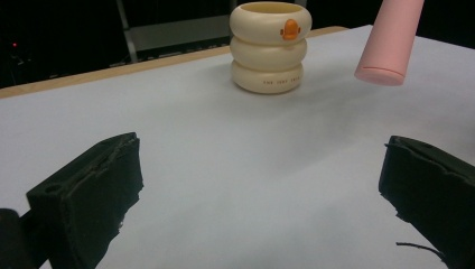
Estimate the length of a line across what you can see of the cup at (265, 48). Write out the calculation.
Physical span ≈ 9.6 cm
Endpoints: (230, 48), (306, 48)
Apparent span = 306 − 230 = 76 px
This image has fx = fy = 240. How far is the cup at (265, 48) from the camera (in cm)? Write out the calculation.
Distance = focal length × physical span ÷ apparent span = 240 × 9.6 ÷ 76 = 30.3 cm
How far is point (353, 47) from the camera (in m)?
0.479
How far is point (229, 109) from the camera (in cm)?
29.5
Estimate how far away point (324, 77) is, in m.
0.368
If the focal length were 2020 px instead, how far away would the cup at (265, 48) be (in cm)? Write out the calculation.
Distance = focal length × physical span ÷ apparent span = 2020 × 9.6 ÷ 76 = 255.2 cm
